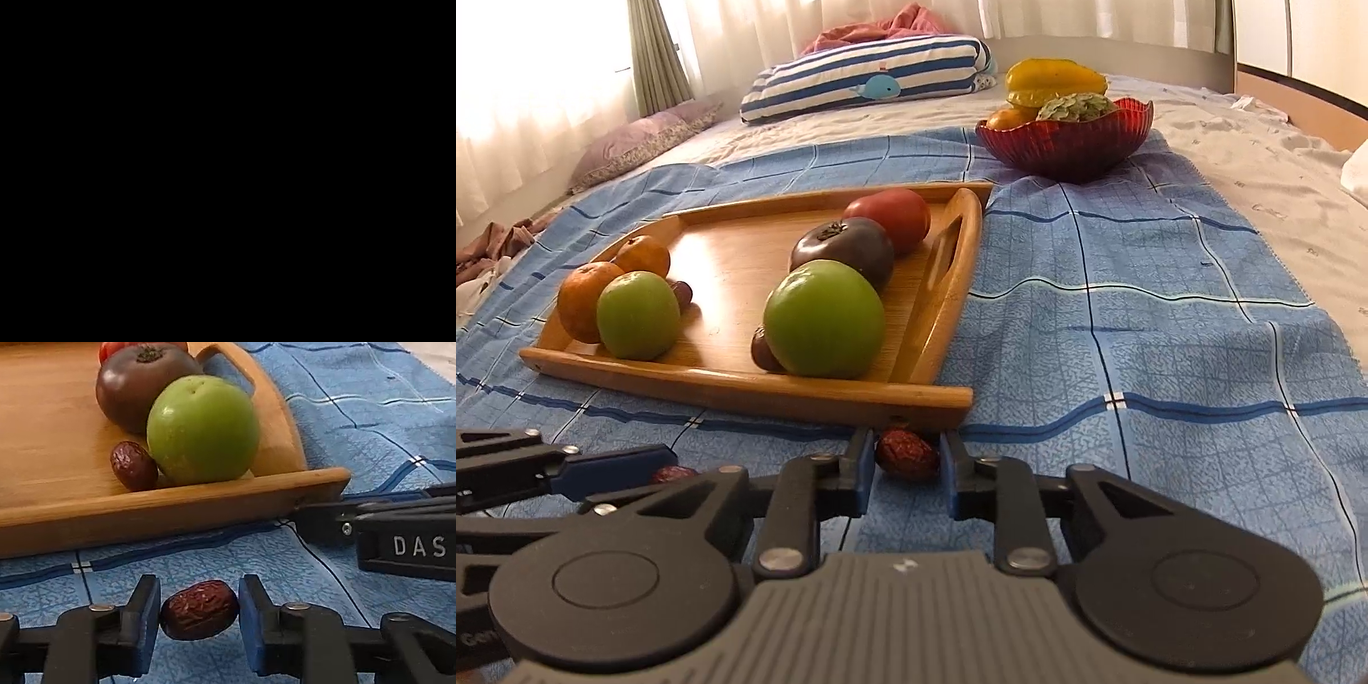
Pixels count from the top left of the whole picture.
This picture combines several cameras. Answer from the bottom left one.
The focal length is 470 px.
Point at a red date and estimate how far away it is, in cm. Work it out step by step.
Position in the image: (198, 619)
Edges: (187, 588), (211, 637)
Apparent size = √((211 − 187)² + (637 − 588)²) = 55 px
Real size ≈ 1.7 cm
Distance from the camera = focal length × real size / apparent size = 470 × 1.7 / 55 = 14.5 cm
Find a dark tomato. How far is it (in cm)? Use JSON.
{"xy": [141, 385], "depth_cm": 26.3}
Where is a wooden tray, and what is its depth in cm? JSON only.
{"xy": [40, 517], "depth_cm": 19.2}
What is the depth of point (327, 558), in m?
0.222
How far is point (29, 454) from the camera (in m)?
0.255
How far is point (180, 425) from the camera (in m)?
0.223
